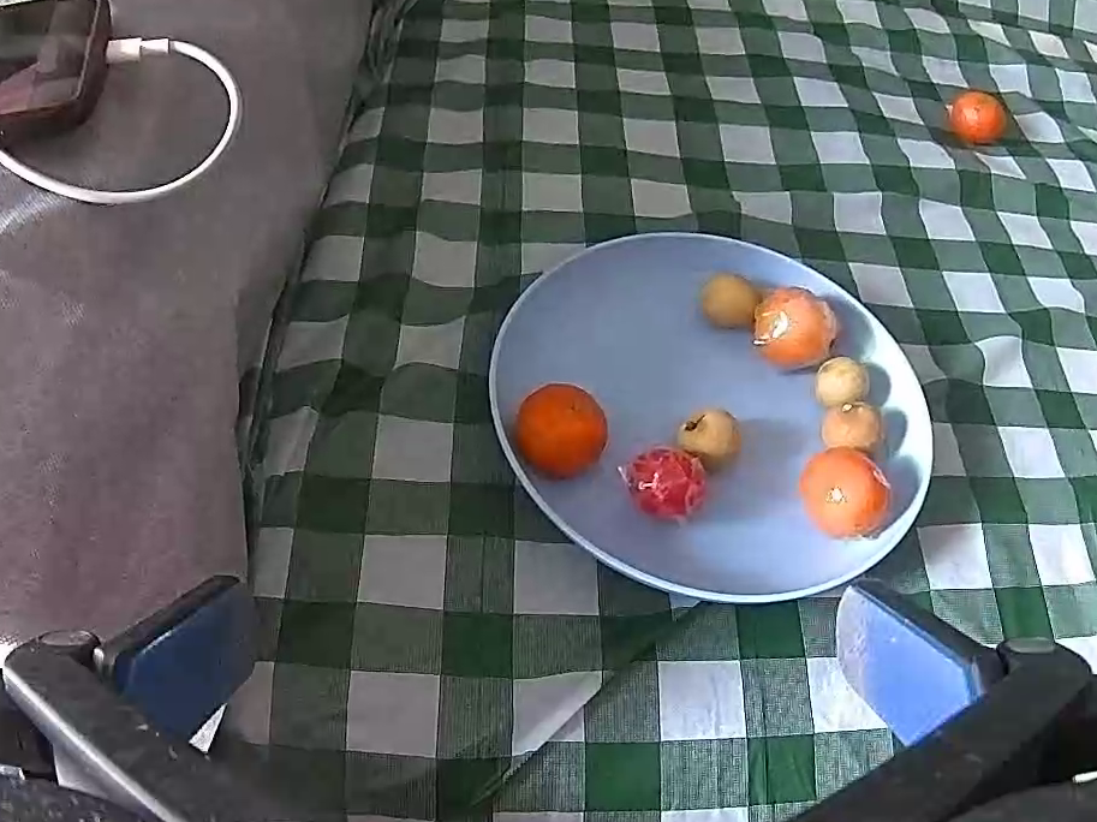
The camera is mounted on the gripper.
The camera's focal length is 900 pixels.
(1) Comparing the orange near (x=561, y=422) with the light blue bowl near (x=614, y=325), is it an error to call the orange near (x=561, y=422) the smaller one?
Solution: no
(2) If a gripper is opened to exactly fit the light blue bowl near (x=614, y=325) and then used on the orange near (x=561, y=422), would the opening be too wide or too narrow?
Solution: too wide
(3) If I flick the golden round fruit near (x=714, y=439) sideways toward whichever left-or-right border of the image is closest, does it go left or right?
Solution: right
